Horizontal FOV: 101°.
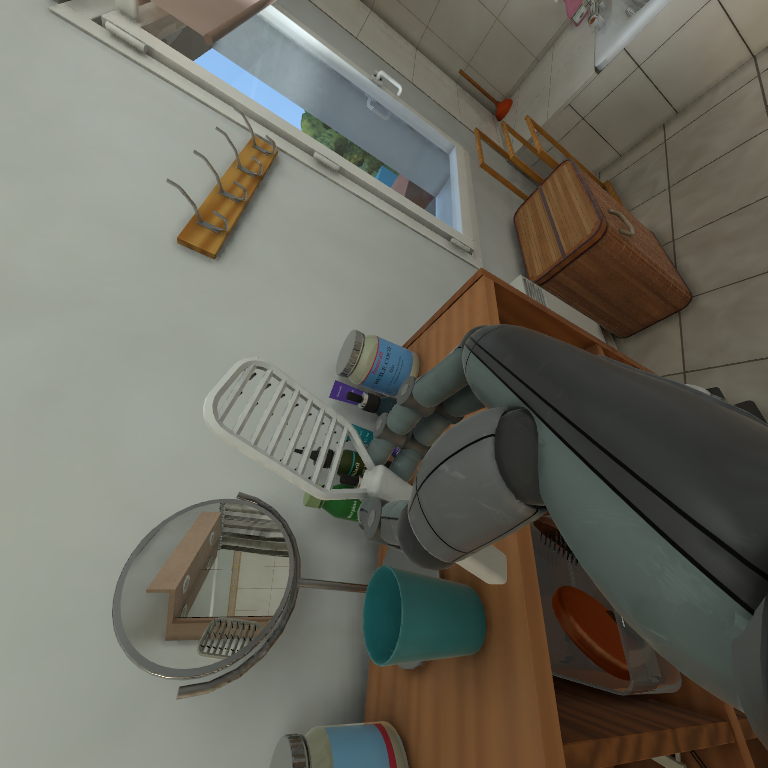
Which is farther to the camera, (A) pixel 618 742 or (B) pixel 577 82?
(B) pixel 577 82

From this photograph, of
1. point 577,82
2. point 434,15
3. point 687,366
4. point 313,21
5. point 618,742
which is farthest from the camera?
point 434,15

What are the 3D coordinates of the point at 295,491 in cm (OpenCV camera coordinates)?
(-14.5, 17.7, 51.9)

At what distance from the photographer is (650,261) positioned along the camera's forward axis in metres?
1.194

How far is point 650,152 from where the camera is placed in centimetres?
170.5

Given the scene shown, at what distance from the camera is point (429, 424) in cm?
19.9

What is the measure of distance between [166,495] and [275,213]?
0.676 meters

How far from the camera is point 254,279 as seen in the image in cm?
66.6

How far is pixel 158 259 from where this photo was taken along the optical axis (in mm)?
581

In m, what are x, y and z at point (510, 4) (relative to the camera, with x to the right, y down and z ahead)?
(0.757, -2.271, 1.891)

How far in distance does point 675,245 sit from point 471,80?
1.801 metres

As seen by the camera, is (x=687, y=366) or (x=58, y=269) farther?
(x=687, y=366)

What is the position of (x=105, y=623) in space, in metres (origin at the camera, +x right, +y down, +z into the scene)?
(-0.315, 0.271, 0.357)

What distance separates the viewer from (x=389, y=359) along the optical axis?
22.45 inches

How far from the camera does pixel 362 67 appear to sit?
1527 millimetres

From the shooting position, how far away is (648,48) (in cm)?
144.7

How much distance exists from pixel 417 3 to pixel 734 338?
8.482ft

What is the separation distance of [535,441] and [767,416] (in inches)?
59.43

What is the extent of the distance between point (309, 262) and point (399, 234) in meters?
0.394

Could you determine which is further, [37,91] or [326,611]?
[37,91]

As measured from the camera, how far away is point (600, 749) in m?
0.254

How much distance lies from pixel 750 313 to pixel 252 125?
1.757 metres

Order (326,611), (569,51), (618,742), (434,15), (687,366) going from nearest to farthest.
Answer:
(618,742) → (326,611) → (687,366) → (569,51) → (434,15)
